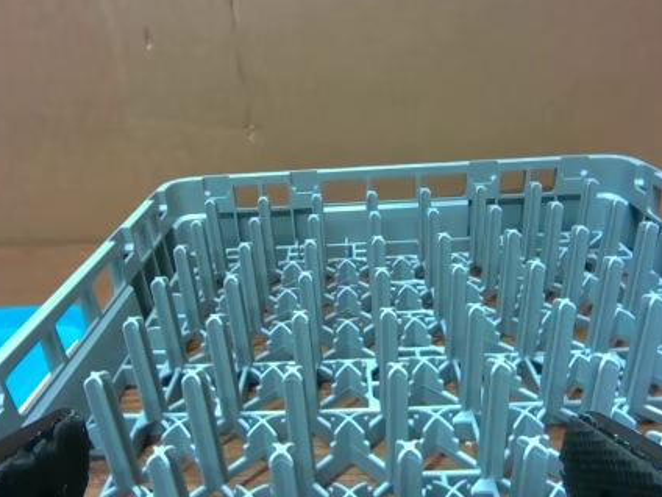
Of point 177,124 and point 408,316, the lower depth value goes to point 408,316.
Of point 3,435 and point 92,82, the lower depth value goes to point 3,435.
Of point 367,480 and point 239,355, the lower depth value goes to point 367,480.
Point 266,419 has a depth from the camera of 0.315 metres.
